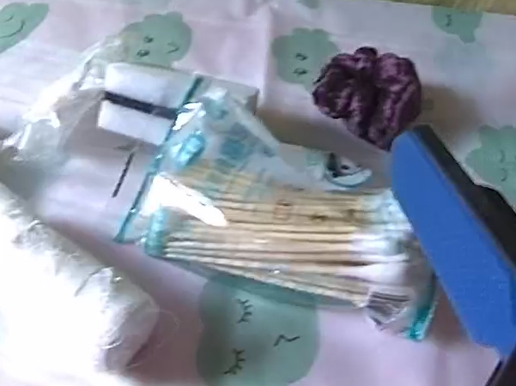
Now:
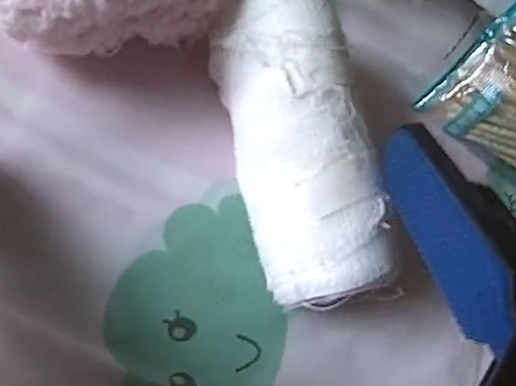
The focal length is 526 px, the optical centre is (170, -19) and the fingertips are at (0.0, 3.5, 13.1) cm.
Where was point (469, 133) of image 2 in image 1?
[166, 252]
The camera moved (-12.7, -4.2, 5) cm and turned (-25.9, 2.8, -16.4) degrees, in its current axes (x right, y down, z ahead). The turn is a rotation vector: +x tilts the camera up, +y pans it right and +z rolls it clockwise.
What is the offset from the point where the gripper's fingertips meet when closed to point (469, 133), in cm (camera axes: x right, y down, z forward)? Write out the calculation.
Same point in image 1: (166, 252)
Lens distortion: too large to triangulate
Depth ≈ 14.9 cm
Right of the camera ≈ 9.9 cm
Down from the camera ≈ 5.0 cm
Offset = (right, down, depth) - fingertips = (9.9, 5.0, 14.9) - (0.0, 3.5, 13.1) = (9.9, 1.5, 1.8) cm
Would closing now pinch that exact spot? no
